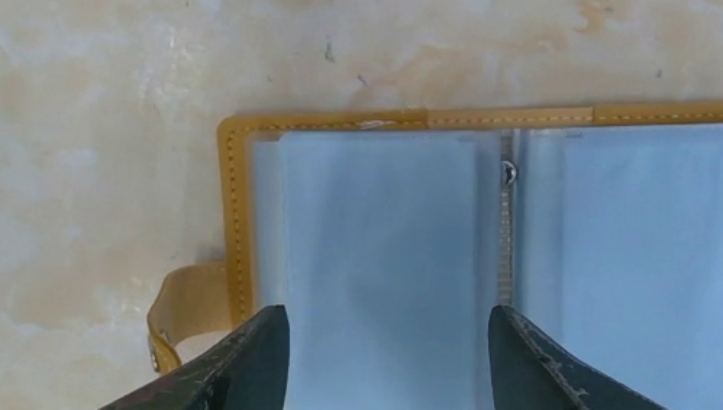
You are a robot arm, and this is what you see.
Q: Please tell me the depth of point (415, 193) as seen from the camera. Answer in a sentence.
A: Point (415, 193) sits 0.163 m from the camera.
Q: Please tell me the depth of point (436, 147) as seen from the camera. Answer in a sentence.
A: Point (436, 147) sits 0.160 m from the camera.
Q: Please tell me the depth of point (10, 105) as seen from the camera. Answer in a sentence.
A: Point (10, 105) sits 0.193 m from the camera.
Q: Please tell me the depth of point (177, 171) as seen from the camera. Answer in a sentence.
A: Point (177, 171) sits 0.186 m from the camera.
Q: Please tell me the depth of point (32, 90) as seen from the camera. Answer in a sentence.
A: Point (32, 90) sits 0.191 m from the camera.
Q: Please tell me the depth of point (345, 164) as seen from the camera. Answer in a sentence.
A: Point (345, 164) sits 0.167 m from the camera.
